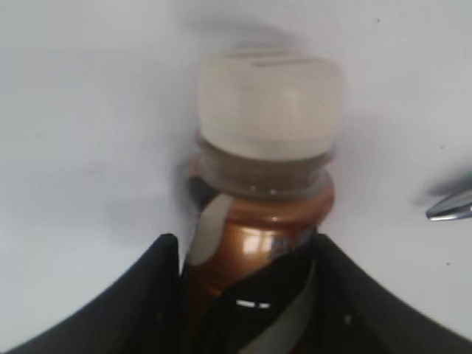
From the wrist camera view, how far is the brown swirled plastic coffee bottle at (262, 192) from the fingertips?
About 3.7 cm.
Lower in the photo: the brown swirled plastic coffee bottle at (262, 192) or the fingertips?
The fingertips.
